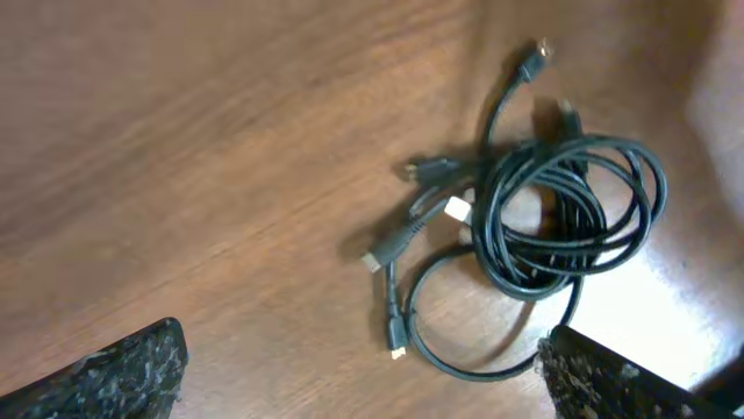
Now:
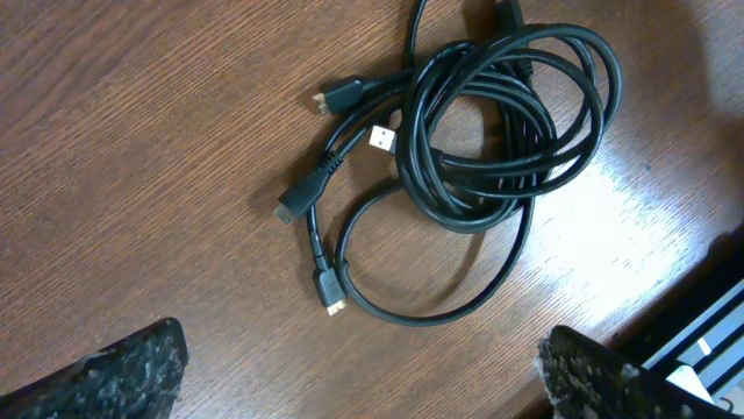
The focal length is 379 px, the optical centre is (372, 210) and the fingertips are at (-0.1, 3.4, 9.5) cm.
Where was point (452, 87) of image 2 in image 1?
[525, 175]
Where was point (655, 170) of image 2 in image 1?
[690, 268]
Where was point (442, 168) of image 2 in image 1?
[506, 240]
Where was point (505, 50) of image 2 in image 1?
[571, 152]
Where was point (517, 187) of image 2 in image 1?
[569, 265]
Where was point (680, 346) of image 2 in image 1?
out of view
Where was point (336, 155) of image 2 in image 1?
[420, 217]
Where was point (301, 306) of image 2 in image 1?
[367, 347]
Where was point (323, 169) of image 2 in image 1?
[408, 227]
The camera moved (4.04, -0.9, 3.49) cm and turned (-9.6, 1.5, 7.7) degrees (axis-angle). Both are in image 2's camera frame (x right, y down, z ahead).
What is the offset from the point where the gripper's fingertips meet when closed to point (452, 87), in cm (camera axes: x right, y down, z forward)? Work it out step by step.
Same point in image 1: (525, 175)
Lens distortion: small
Corrected for the turn = (525, 175) rotated by (9.6, -1.5, -7.7) degrees = (508, 90)
Disparity in x = 508 - 452 = 56 px
Pixels from centre = 508 - 372 = 136 px
Depth = (focal length * move right - pixels from centre * move ahead) / disparity = (379 * 4.04 - 136 * 3.49) / 56 = (1531.16 - 474.64) / 56 = 1056.52 / 56 = 18.9 cm
Right of the camera = (x - centre x) * depth / focal length = (452 - 372) * 18.9 / 379 = 4.0 cm
Down from the camera = (y - centre y) * depth / focal length = (87 - 210) * 18.9 / 379 = -6.1 cm
From the fingertips = (right, down, depth) - fingertips = (4.0, -6.1, 18.9) - (-0.1, 3.4, 9.5) = (4.1, -9.5, 9.4) cm
Between the fingers? no
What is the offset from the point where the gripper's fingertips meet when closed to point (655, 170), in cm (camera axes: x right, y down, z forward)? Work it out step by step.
Same point in image 1: (690, 268)
Lens distortion: small, but there's too little parallax to triangulate reliably
Depth ~ 24.5 cm
Right of the camera ~ 18.5 cm
Down from the camera ~ -2.6 cm
From the fingertips = (right, down, depth) - fingertips = (18.5, -2.6, 24.5) - (-0.1, 3.4, 9.5) = (18.6, -6.0, 15.0) cm
Between the fingers? no
